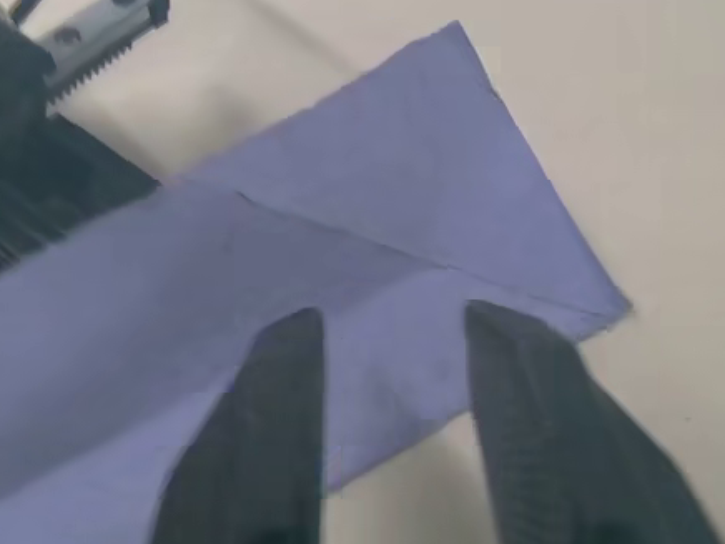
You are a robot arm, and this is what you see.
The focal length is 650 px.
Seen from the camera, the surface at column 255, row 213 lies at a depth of 13.7 cm.
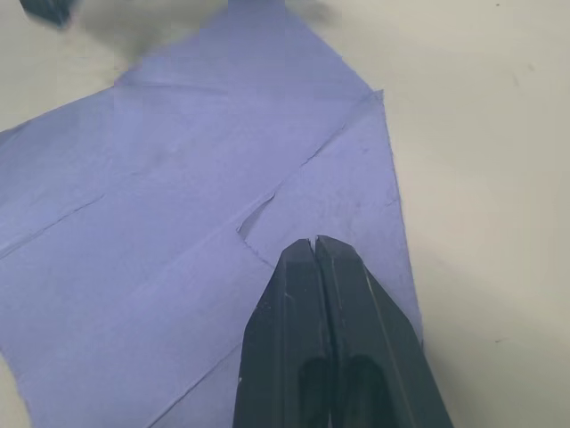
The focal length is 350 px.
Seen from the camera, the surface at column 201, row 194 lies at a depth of 11.5 cm.
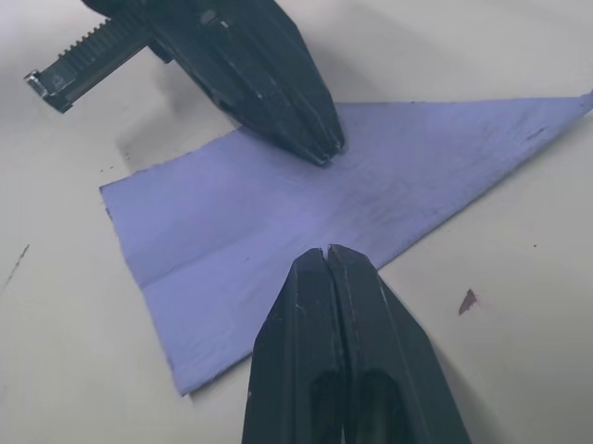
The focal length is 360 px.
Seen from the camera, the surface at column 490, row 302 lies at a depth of 9.3 cm.
